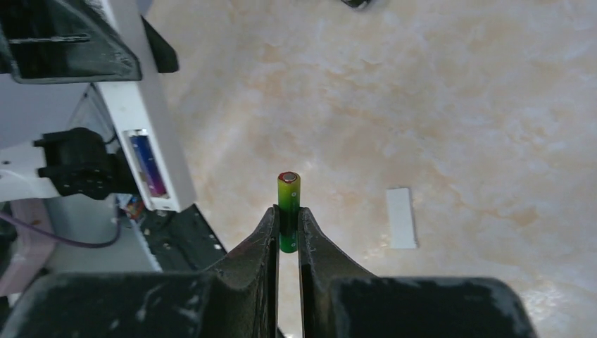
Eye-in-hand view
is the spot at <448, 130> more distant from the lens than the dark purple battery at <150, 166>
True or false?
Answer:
True.
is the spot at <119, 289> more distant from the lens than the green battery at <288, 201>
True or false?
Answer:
False.
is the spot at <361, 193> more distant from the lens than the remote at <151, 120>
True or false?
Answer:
True.
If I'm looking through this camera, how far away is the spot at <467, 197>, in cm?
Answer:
Approximately 28.7 cm.
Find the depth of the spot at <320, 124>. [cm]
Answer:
Around 37.3 cm.
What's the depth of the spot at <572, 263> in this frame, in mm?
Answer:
I'd estimate 245 mm.
